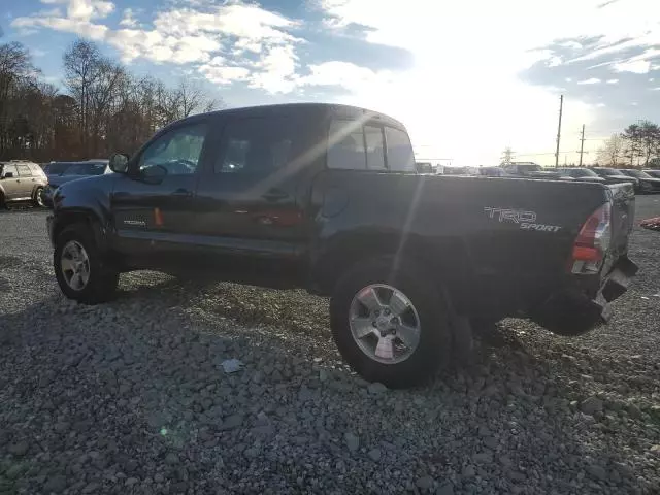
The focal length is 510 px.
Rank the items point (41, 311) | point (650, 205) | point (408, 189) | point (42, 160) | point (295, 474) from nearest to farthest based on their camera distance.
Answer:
point (295, 474), point (408, 189), point (41, 311), point (650, 205), point (42, 160)

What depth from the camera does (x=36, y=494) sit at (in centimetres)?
244

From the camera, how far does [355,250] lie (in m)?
3.74

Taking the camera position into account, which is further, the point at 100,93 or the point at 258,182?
the point at 100,93

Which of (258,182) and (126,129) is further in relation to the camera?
(126,129)

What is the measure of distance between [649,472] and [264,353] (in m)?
2.66

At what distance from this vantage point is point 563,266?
303cm

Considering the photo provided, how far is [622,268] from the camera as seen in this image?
378cm

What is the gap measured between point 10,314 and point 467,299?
450 cm

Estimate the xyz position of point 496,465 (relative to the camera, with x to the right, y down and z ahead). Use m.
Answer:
(0.87, 1.14, 2.69)

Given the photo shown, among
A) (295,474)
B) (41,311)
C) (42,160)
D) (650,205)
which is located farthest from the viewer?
(42,160)

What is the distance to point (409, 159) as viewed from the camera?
5.25 m

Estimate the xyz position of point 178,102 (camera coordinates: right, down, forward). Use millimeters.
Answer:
(-19911, -19096, 67750)

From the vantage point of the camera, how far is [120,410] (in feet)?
10.6

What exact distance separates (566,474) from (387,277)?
151cm

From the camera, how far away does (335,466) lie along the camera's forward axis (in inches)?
105

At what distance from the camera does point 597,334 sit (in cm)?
471

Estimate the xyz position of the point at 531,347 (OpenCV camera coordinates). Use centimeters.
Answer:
(171, 84, 435)

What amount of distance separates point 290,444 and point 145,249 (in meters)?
2.86

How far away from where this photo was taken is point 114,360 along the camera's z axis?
158 inches

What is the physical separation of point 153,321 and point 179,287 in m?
1.31

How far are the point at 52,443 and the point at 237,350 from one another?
5.22 feet
